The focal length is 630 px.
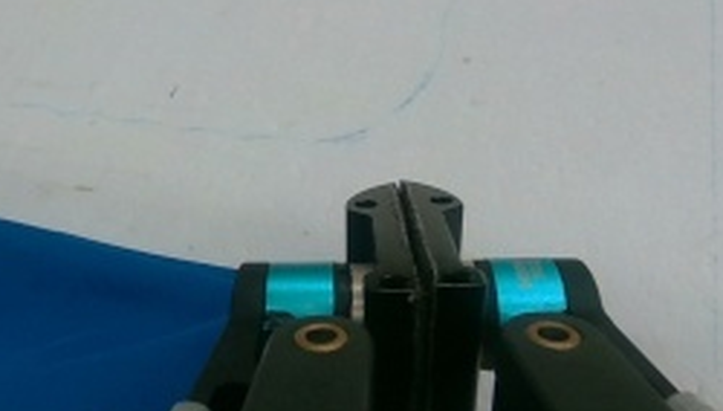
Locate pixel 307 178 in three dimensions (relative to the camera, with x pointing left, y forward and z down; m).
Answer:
(0.014, 0.165, -0.007)

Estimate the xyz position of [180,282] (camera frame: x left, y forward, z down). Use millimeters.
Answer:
(42, 143, 18)

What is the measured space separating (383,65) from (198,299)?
3.45 inches

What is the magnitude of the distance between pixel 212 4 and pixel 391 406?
16.6cm

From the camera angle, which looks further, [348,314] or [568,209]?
[568,209]

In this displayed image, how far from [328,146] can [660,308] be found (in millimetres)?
89

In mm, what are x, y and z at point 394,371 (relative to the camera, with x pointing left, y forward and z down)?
(-4, 85, 23)

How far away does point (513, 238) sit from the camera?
0.487 feet

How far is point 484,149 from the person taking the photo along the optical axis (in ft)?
0.538

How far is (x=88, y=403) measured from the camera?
0.132 metres

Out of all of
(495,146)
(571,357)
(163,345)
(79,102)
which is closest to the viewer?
(571,357)

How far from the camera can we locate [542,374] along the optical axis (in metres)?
0.066

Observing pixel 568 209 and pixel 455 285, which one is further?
pixel 568 209

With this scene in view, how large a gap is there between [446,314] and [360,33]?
0.129 metres

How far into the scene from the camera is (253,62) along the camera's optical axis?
0.192m

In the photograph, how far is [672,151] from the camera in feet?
0.514

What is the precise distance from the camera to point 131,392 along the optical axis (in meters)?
0.131

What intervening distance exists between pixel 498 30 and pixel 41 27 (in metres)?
0.153

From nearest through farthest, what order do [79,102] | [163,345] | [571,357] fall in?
[571,357], [163,345], [79,102]

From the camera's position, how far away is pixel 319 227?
6.16 inches

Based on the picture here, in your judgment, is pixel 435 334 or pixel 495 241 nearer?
pixel 435 334

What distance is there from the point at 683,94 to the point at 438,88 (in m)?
0.063

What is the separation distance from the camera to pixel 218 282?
142 millimetres
